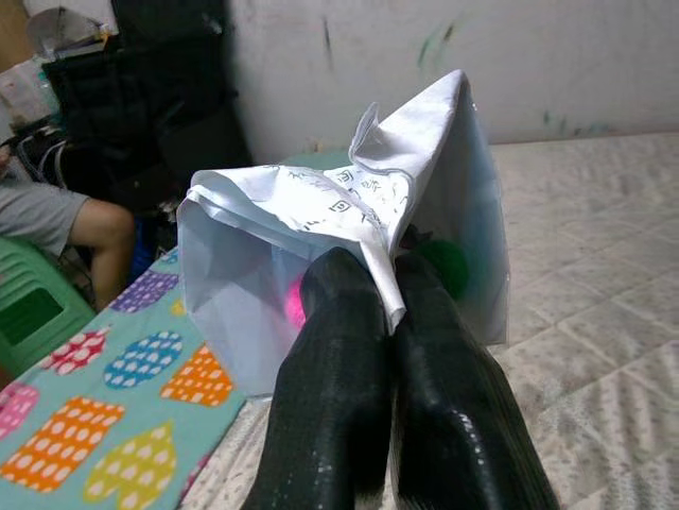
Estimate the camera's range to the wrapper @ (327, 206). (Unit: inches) About 4.1 inches.
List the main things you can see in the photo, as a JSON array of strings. ["black gripper fingers", "white packet with dark printing", "pink ball-like object", "green fuzzy ball", "quilted mattress", "teal cloth with colorful dotted shapes", "green plastic stool", "person's leg in grey shorts", "pale wall with green marks", "dark clutter in the background"]
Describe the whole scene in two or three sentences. A gripper with two black fingers is at a creased white packet, with something pink and a fuzzy green ball showing next to the fingers. Below are a pale quilted mattress and a teal cloth printed with bright dotted shapes. On the left, a person in grey shorts sits by a green plastic stool, with dark clutter against a marked, pale wall behind.
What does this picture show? Two black gripper fingers reach into a white paper or plastic packet with dark printing, above a bed in a cluttered room.
